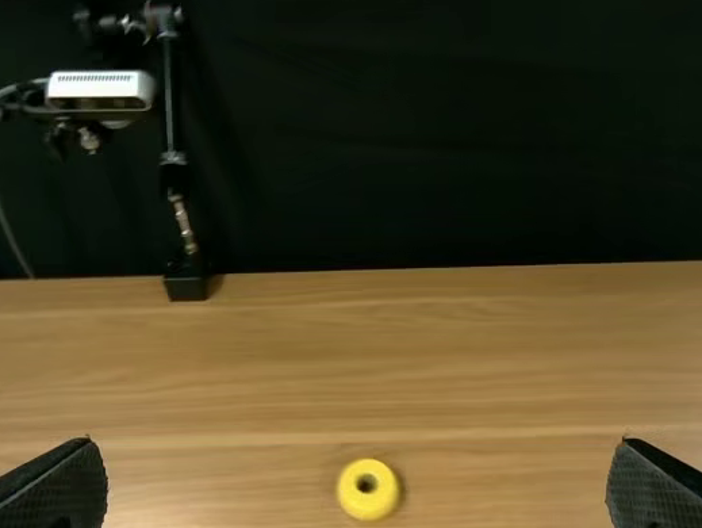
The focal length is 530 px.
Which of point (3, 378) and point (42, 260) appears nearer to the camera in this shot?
point (3, 378)

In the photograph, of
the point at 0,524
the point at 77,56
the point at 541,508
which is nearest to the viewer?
the point at 0,524

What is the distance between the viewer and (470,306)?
23.07 inches

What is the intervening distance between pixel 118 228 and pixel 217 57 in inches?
11.71

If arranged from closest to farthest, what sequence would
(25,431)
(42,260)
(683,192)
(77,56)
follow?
1. (25,431)
2. (77,56)
3. (683,192)
4. (42,260)

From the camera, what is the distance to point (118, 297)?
2.061 feet

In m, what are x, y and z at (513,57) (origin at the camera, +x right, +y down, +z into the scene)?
(0.185, -0.235, 0.599)

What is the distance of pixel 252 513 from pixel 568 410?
0.292 metres

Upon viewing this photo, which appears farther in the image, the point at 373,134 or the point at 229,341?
the point at 373,134

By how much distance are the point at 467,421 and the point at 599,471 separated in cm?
11.4

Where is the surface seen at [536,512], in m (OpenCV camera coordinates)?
(0.145, 0.195, 0.404)

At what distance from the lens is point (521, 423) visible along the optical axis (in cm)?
46.7

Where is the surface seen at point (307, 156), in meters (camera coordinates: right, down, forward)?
(-0.056, -0.140, 0.688)

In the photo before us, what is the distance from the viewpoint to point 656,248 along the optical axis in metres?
0.737

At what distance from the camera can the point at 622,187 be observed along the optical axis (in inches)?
26.97

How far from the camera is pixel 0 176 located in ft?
2.360

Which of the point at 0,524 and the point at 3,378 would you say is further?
the point at 3,378

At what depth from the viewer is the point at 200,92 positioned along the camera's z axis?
64.7 cm

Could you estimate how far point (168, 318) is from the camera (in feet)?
1.955

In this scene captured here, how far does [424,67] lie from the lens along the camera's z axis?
0.613 m

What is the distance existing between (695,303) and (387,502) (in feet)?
1.371

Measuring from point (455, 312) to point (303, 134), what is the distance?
294mm

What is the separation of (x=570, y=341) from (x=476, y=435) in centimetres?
15.7
